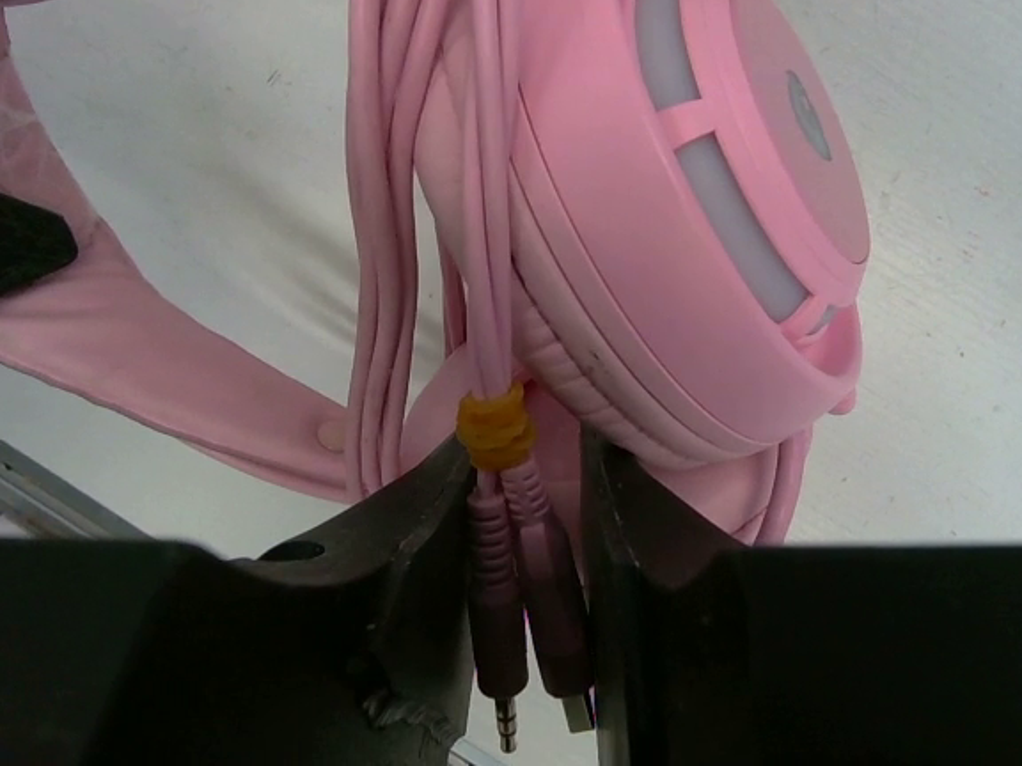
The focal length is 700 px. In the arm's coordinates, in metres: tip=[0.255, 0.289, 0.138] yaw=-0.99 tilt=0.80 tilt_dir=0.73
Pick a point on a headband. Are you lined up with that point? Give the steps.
Headband: at (160, 357)
Going straight down, the gripper lands at: (539, 428)
Offset right in the image ≈ -0.108 m
Offset up in the image ≈ 0.011 m
Image right, in the arm's axes = (cos(yaw), sin(yaw)) = (cos(-0.99), sin(-0.99)) = (0.549, -0.836)
Image up, in the arm's axes = (-sin(yaw), cos(yaw)) = (0.836, 0.549)
Move = offset right · image right + offset up · image up = -0.108 · (0.549, -0.836) + 0.011 · (0.836, 0.549) = (-0.050, 0.096) m
Target = tip + move = (0.255, 0.289) + (-0.050, 0.096) = (0.205, 0.385) m
Distance to move = √((-0.050)² + 0.096²) = 0.108 m
Lined up (within 0.02 m)? 0.108 ≥ 0.02, so no
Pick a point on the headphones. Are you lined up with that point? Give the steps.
Headphones: at (595, 297)
Going straight down, the gripper lands at: (539, 428)
Offset right in the image ≈ 0.016 m
Offset up in the image ≈ 0.030 m
Image right, in the arm's axes = (cos(yaw), sin(yaw)) = (cos(-0.99), sin(-0.99)) = (0.549, -0.836)
Image up, in the arm's axes = (-sin(yaw), cos(yaw)) = (0.836, 0.549)
Move = offset right · image right + offset up · image up = 0.016 · (0.549, -0.836) + 0.030 · (0.836, 0.549) = (0.034, 0.003) m
Target = tip + move = (0.255, 0.289) + (0.034, 0.003) = (0.289, 0.292) m
Distance to move = √(0.034² + 0.003²) = 0.034 m
Lined up (within 0.02 m)? 0.034 ≥ 0.02, so no
